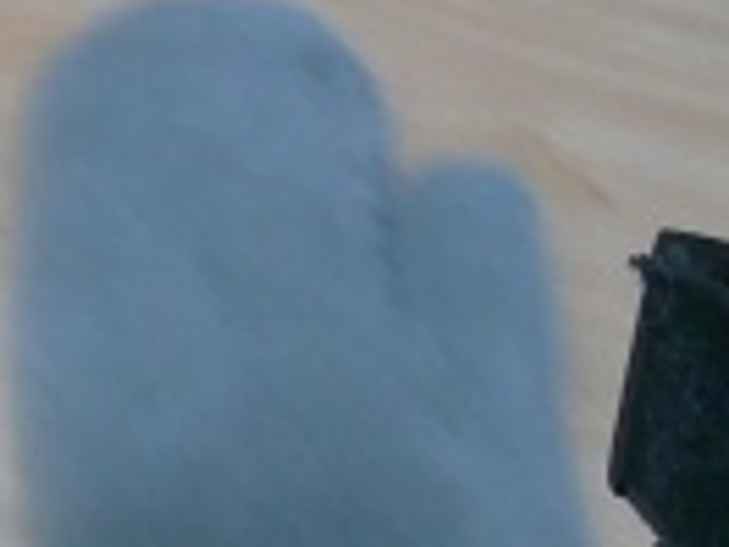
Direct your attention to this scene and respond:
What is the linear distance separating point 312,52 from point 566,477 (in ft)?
0.35

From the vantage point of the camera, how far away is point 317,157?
24.7 centimetres

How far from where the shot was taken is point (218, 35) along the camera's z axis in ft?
0.86

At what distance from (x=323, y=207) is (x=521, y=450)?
0.193 ft

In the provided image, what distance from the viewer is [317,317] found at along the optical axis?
0.726ft

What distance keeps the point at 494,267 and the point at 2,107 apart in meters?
0.12

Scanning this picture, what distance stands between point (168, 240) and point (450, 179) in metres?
0.07

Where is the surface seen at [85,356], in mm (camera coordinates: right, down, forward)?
(-49, 15, 210)

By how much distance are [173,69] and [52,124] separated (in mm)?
28

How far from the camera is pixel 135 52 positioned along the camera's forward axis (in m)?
0.26

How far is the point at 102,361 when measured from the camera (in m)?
0.21

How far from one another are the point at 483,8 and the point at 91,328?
170mm

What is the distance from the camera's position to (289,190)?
0.785 feet

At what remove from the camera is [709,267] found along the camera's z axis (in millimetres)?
99

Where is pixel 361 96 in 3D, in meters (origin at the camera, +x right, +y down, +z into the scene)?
(-0.002, -0.038, 0.266)

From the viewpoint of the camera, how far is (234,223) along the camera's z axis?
231 mm

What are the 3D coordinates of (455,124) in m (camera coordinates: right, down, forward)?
(0.020, -0.037, 0.309)

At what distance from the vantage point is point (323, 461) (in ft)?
0.66
